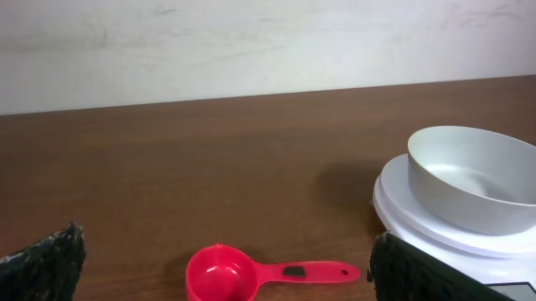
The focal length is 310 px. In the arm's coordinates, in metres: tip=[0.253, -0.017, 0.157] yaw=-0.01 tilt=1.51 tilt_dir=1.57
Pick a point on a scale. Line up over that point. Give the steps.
Scale: at (494, 257)
Going straight down, the gripper lands: below the picture
Gap right in the picture ≈ 0.209 m
Gap up in the picture ≈ 0.105 m
Picture right, in the arm's axes = (cos(yaw), sin(yaw)) = (cos(-0.01), sin(-0.01)) = (1.000, -0.010)
Picture up, in the arm's axes = (-sin(yaw), cos(yaw)) = (0.010, 1.000)
Move = gap right × picture right + gap up × picture up = 0.209 × (1.000, -0.010) + 0.105 × (0.010, 1.000) = (0.210, 0.103) m
New position = tip + move = (0.253, -0.017) + (0.210, 0.103) = (0.463, 0.086) m
Distance to move = √(0.210² + 0.103²) = 0.234 m
Lined up before moving (within 0.02 m)? 0.234 ≥ 0.02, so no
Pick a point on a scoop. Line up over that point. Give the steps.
Scoop: at (227, 276)
Going straight down, the gripper lands: below the picture
Gap right in the picture ≈ -0.013 m
Gap up in the picture ≈ 0.103 m
Picture right, in the arm's axes = (cos(yaw), sin(yaw)) = (cos(-0.01), sin(-0.01)) = (1.000, -0.010)
Picture up, in the arm's axes = (-sin(yaw), cos(yaw)) = (0.010, 1.000)
Move = gap right × picture right + gap up × picture up = -0.013 × (1.000, -0.010) + 0.103 × (0.010, 1.000) = (-0.012, 0.103) m
New position = tip + move = (0.253, -0.017) + (-0.012, 0.103) = (0.241, 0.086) m
Distance to move = √((-0.012)² + 0.103²) = 0.104 m
Lined up before moving (within 0.02 m)? 0.104 ≥ 0.02, so no
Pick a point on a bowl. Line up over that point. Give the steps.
Bowl: at (471, 175)
Going straight down, the gripper lands: below the picture
Gap right in the picture ≈ 0.240 m
Gap up in the picture ≈ 0.190 m
Picture right, in the arm's axes = (cos(yaw), sin(yaw)) = (cos(-0.01), sin(-0.01)) = (1.000, -0.010)
Picture up, in the arm's axes = (-sin(yaw), cos(yaw)) = (0.010, 1.000)
Move = gap right × picture right + gap up × picture up = 0.240 × (1.000, -0.010) + 0.190 × (0.010, 1.000) = (0.242, 0.188) m
New position = tip + move = (0.253, -0.017) + (0.242, 0.188) = (0.495, 0.171) m
Distance to move = √(0.242² + 0.188²) = 0.306 m
Lined up before moving (within 0.02 m)? 0.306 ≥ 0.02, so no
